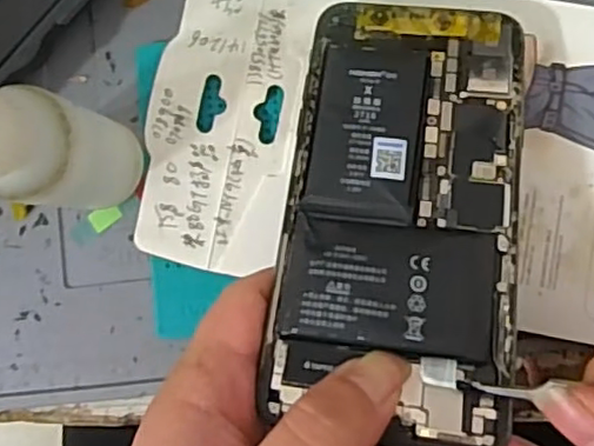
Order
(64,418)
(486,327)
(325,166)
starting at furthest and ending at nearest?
(64,418)
(325,166)
(486,327)

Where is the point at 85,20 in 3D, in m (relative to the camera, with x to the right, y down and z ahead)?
(-0.082, -0.079, 0.269)

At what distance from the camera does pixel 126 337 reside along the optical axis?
26.5 centimetres

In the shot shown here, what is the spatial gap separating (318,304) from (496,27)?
112 mm

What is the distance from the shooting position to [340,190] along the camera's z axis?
0.716ft

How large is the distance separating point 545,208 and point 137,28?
0.166 metres

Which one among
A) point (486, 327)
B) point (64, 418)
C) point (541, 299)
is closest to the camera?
point (486, 327)

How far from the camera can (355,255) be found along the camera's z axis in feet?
0.684

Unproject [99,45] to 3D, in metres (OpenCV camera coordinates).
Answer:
(-0.077, -0.069, 0.270)

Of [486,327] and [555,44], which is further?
[555,44]

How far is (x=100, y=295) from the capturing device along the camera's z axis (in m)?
0.267

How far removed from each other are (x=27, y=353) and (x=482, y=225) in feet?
0.569

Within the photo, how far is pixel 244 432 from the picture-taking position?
193 millimetres

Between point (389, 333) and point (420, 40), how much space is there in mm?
103

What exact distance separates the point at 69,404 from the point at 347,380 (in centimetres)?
13.1

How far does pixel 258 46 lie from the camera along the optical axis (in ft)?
0.847

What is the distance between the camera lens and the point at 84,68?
27.0 cm

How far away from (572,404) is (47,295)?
186 millimetres

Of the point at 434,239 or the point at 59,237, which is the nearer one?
the point at 434,239

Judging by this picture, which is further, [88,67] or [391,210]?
[88,67]

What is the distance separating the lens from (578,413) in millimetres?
176

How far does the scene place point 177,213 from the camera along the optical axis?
252 mm

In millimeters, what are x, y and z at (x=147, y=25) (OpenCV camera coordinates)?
(-58, -76, 267)
